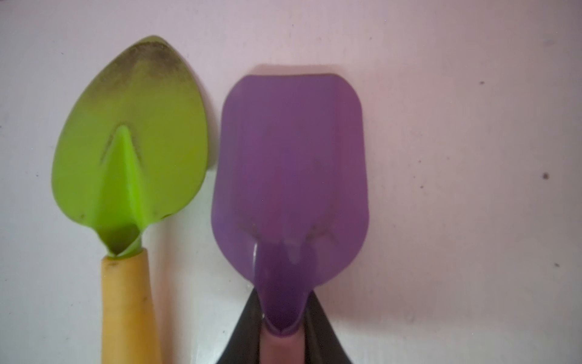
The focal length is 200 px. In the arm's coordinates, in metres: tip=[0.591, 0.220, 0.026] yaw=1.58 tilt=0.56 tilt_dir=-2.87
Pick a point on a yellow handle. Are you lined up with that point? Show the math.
Yellow handle: at (130, 342)
Spot straight below the gripper: (282, 297)
Offset right in the picture ≈ -0.067 m
Offset up in the picture ≈ -0.017 m
Picture right, in the arm's axes = (cos(yaw), sin(yaw)) = (cos(1.58), sin(1.58)) = (-0.009, 1.000)
Picture up, in the arm's axes = (-sin(yaw), cos(yaw)) = (-1.000, -0.009)
Move = offset right × picture right + offset up × picture up = -0.067 × (-0.009, 1.000) + (-0.017) × (-1.000, -0.009) = (0.018, -0.067) m
New position = tip + move = (0.591, 0.220) + (0.018, -0.067) = (0.609, 0.153) m
Distance to move = √(0.018² + (-0.067)²) = 0.069 m
Lined up (within 0.02 m)? 0.069 ≥ 0.02, so no
